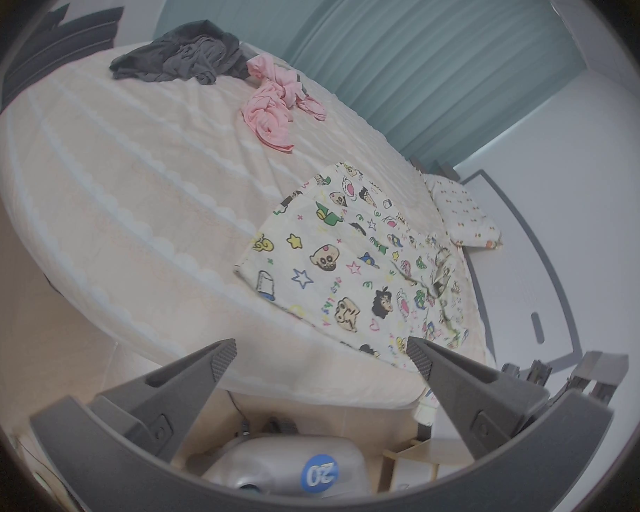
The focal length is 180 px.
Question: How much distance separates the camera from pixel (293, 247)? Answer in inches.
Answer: I'd say 9.0 in.

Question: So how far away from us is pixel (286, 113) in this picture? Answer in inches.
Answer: 14.2 in from the camera.

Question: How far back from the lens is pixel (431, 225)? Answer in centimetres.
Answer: I'd say 71.5 cm.

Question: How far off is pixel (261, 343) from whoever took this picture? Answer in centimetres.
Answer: 16.7 cm, roughly.

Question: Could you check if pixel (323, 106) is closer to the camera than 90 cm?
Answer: yes

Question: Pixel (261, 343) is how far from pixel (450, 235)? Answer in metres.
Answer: Around 1.043 m, point to point.

